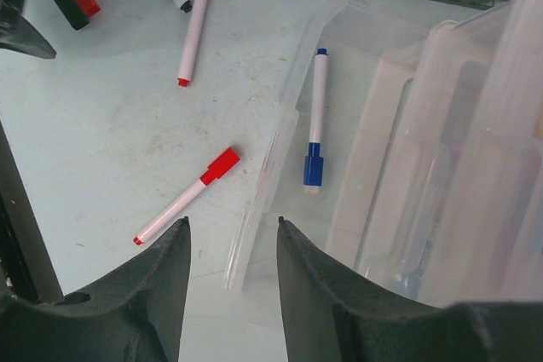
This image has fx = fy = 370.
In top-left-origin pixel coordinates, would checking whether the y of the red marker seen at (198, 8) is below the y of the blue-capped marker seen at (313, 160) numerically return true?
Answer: yes
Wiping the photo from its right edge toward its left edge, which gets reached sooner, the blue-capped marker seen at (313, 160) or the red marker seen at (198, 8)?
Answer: the blue-capped marker
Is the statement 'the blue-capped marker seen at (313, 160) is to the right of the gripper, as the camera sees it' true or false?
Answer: true
